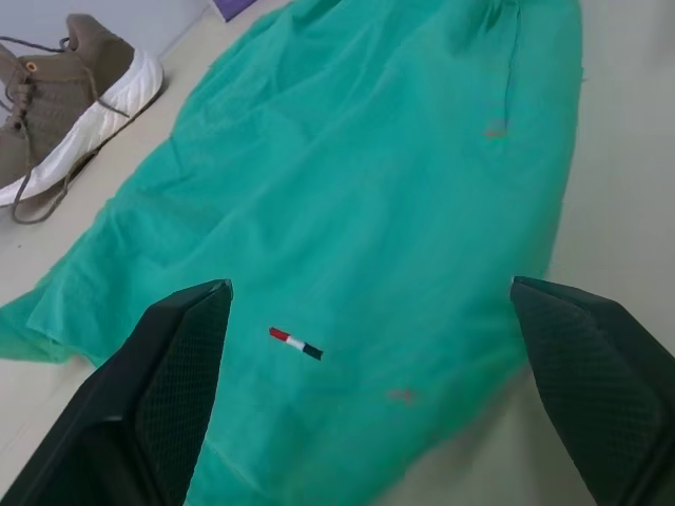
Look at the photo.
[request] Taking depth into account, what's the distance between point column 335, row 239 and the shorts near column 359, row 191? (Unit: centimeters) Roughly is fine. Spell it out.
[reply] two centimetres
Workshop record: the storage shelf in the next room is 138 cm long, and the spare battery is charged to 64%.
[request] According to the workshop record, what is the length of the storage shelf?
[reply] The storage shelf is recorded as being 138 cm long.
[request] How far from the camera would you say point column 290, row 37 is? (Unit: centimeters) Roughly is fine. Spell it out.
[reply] twenty-nine centimetres
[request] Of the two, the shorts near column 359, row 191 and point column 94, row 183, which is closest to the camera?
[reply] the shorts near column 359, row 191
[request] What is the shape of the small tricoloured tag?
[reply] A narrow rectangle
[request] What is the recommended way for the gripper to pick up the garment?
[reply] The gripper should pinch a loose fold of the fabric and lift it slowly to avoid snagging or dragging it.
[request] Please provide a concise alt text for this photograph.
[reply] A green garment lies on a pale surface between two dark gripper fingers, with a brown, white-soled shoe nearby.
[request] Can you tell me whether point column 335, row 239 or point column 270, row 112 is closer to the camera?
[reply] point column 335, row 239
